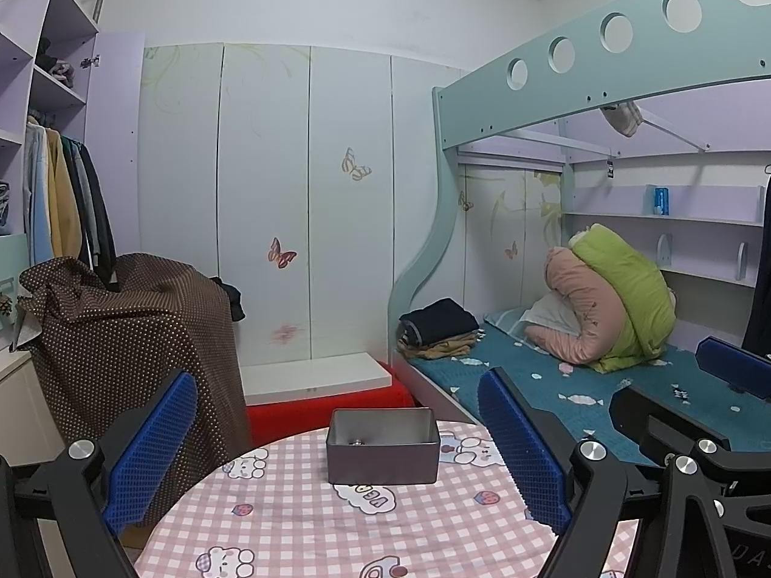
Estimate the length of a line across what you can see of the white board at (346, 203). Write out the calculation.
Physical span ~ 39.2 cm
Edge pixels: (309, 204), (392, 203)
Span in the image = sqrt((392 - 309)**2 + (204 - 203)**2) = 83 px
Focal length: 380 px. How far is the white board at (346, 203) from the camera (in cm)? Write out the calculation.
Distance = focal length * physical span / span in the image = 380 * 39.2 / 83 = 179.5 cm
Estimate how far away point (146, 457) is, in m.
0.081
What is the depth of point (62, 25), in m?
1.003
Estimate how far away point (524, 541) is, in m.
0.296
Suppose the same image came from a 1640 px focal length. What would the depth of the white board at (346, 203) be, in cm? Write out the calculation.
Distance = focal length * physical span / span in the image = 1640 * 39.2 / 83 = 774.6 cm
